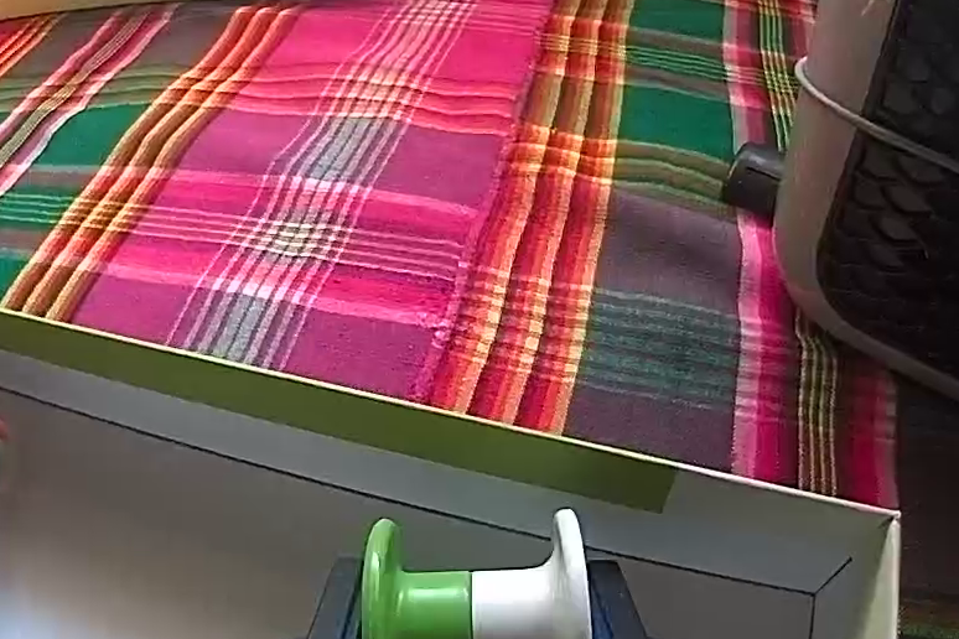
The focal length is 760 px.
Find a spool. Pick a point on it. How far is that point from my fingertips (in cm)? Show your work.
Where the fingertips would meet: pixel (474, 601), depth ≈ 12.9 cm
Spool: pixel (518, 624), depth ≈ 9.9 cm
Ahead = object depth − fingertip depth = 9.9 − 12.9 = -3.0 cm
Right of the fingertips ≈ 0.6 cm
Down from the fingertips ≈ -0.5 cm
Straight-line distance = √(ahead² + right² + down²) = √((-3.0)² + 0.6² + (-0.5)²) = 3.1 cm
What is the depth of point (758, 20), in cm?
26.5
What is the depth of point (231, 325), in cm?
17.8
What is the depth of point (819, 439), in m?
0.155
